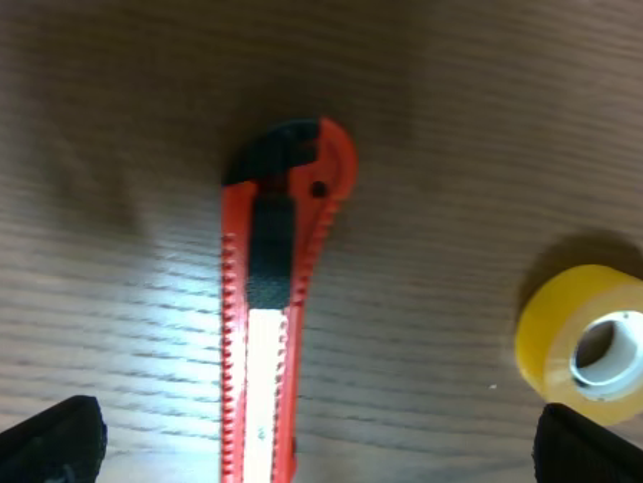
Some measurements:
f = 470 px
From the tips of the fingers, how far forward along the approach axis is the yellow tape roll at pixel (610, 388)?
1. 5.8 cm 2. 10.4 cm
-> 1
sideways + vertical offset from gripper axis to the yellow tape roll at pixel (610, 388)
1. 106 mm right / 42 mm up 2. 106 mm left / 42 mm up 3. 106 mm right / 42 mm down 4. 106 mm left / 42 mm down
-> 3
